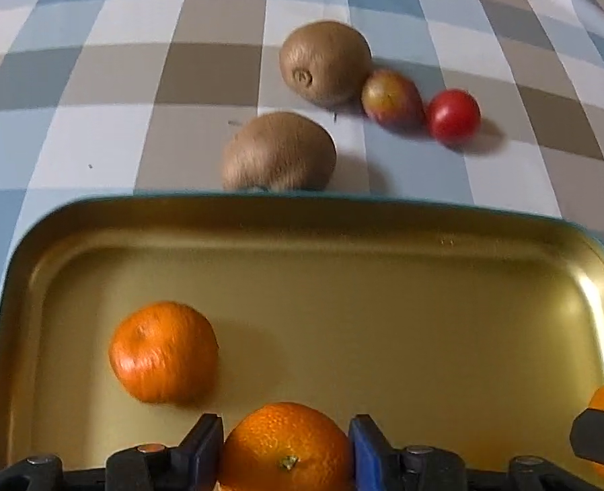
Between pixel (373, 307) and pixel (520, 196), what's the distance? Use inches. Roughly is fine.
distance from pixel (373, 307) to pixel (520, 196) is roughly 5 in
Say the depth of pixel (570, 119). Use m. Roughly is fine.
The range from the camera to pixel (570, 119) is 0.35 m.
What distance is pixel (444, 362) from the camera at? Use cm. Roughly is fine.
The z-distance from the camera to pixel (444, 362) is 23 cm.
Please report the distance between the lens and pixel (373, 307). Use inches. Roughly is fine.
From the viewpoint of this photo, pixel (373, 307) is 10 in away.
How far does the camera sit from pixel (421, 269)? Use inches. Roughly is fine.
The estimated depth of pixel (421, 269) from the camera is 10 in.
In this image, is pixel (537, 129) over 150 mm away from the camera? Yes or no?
yes
